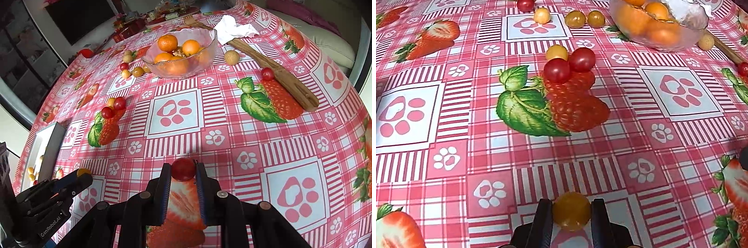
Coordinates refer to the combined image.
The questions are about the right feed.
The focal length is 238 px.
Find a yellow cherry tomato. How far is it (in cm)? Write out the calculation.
Pixel: (571, 211)
Endpoints: (571, 191), (571, 231)
Size in pixels = 231 - 191 = 40 px
Real size: about 2.1 cm
Depth = focal length * real size / size in pixels = 238 * 2.1 / 40 = 12.5 cm
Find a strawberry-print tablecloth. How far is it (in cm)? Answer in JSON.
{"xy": [666, 128], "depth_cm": 17.8}
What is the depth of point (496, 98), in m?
0.177
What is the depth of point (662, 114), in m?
0.186
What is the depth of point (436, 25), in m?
0.238
